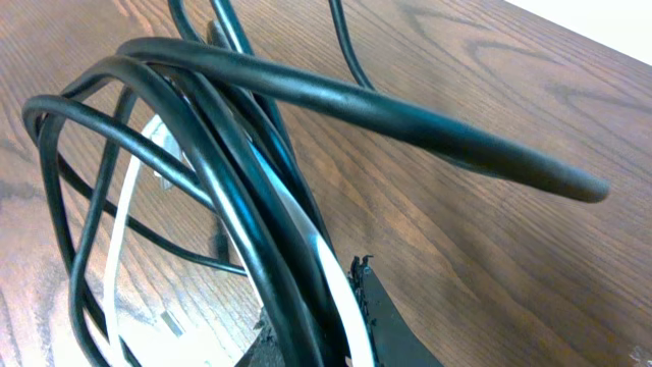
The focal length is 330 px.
The camera is separated from point (x=626, y=247) by twenty-seven centimetres.
From where the picture was taken, point (x=365, y=217) is about twenty-nine centimetres away.
From the viewpoint of this photo, point (x=492, y=54) is thirty-eight centimetres away.
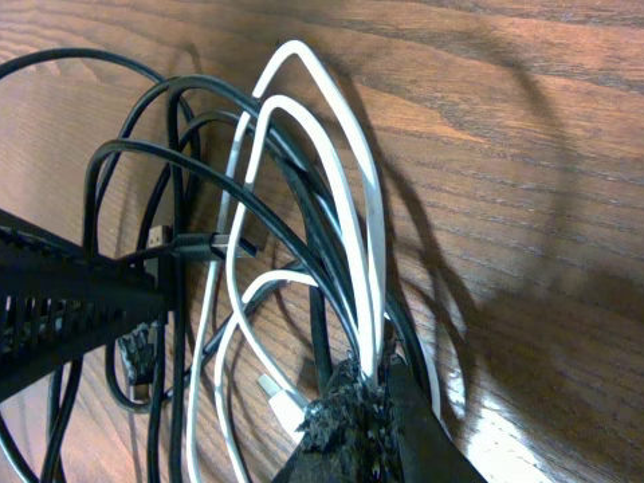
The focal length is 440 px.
The camera is separated from point (x=278, y=305) by sixteen centimetres.
From where the picture was taken, point (x=287, y=132) is about seventeen centimetres away.
From the viewpoint of this photo, point (x=172, y=259) is twenty centimetres away.
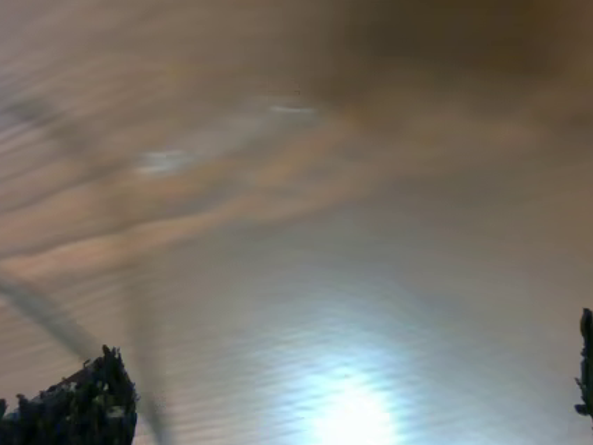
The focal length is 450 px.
The camera is separated from point (x=253, y=46) by twenty-one centimetres.
From where the picture was taken, point (x=218, y=204) is about twenty-two centimetres away.
From the viewpoint of this photo, point (x=503, y=228) is nineteen centimetres away.
